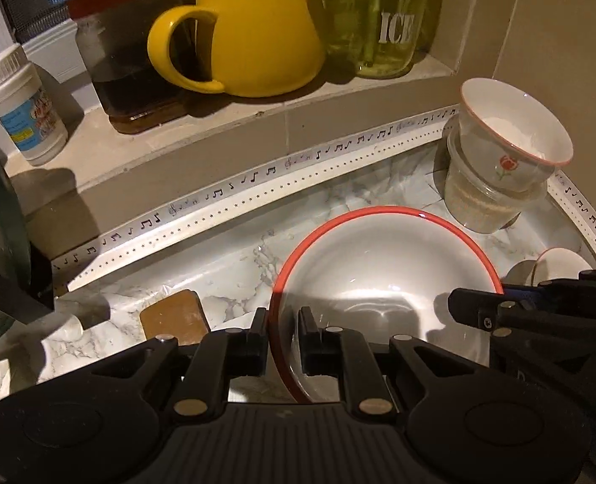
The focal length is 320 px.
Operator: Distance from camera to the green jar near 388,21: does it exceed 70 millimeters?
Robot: yes
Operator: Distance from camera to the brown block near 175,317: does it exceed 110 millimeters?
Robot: yes
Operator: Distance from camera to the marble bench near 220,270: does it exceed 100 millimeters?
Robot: yes
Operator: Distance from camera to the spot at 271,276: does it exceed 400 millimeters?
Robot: no
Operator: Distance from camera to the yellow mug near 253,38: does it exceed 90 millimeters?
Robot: yes
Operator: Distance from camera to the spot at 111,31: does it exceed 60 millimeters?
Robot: yes
